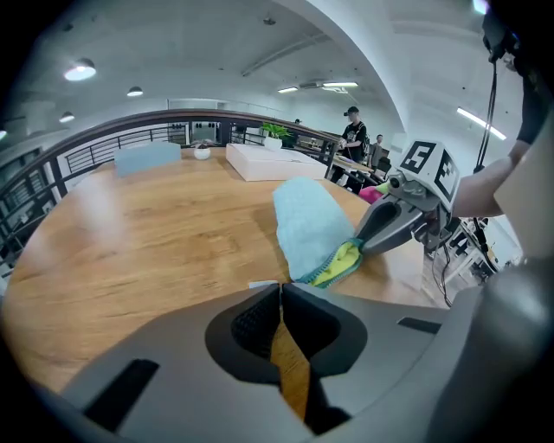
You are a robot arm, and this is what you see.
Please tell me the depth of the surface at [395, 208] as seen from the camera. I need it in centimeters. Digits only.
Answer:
16.4
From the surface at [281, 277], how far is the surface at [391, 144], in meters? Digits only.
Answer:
5.161
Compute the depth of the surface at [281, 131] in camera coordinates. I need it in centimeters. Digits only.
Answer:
39.0
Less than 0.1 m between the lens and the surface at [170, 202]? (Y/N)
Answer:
N
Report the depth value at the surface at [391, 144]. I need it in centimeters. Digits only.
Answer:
298.6
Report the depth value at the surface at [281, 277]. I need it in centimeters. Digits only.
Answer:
14.2
